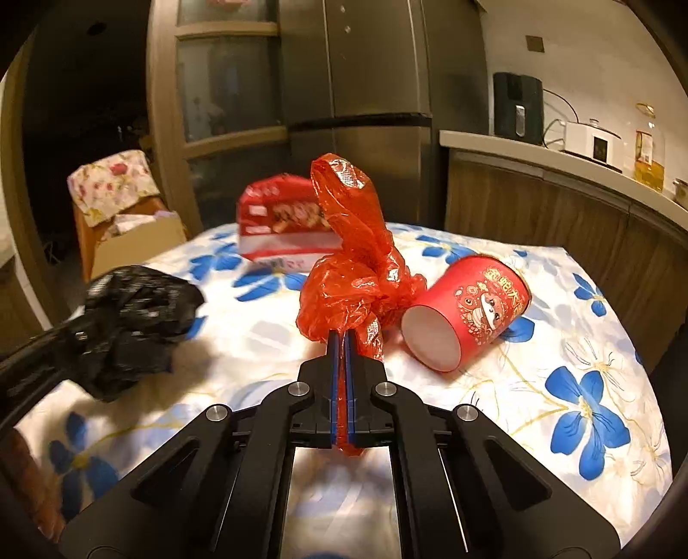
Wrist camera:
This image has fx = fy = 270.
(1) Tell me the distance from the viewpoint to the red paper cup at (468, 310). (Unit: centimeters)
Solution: 14.5
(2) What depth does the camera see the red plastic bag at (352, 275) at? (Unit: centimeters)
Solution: 14.1
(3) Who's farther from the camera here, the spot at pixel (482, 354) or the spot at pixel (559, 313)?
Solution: spot at pixel (559, 313)
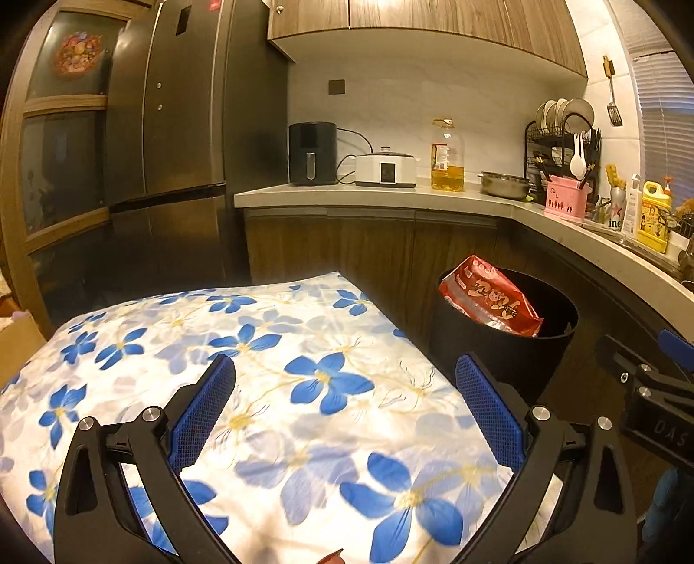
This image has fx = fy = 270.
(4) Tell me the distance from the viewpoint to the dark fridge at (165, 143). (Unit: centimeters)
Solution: 71.0
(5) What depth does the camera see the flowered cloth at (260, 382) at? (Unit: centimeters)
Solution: 27.6
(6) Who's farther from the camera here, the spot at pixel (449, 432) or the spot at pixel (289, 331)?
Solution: spot at pixel (289, 331)
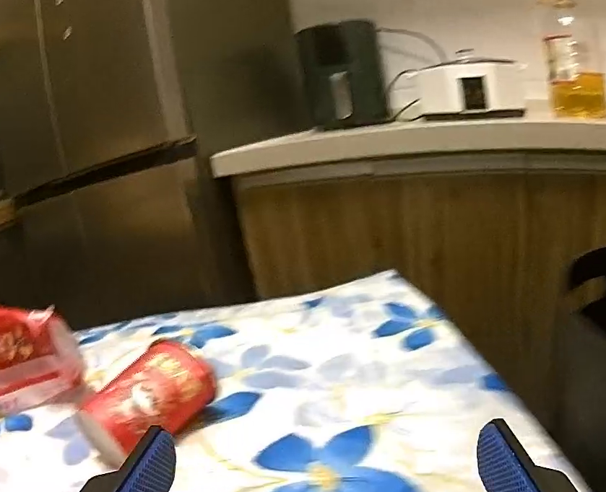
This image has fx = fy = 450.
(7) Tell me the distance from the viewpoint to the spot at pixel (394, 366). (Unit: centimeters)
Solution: 34.7
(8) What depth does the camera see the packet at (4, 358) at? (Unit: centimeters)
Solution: 33.4
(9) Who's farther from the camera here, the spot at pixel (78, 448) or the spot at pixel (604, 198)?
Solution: spot at pixel (604, 198)
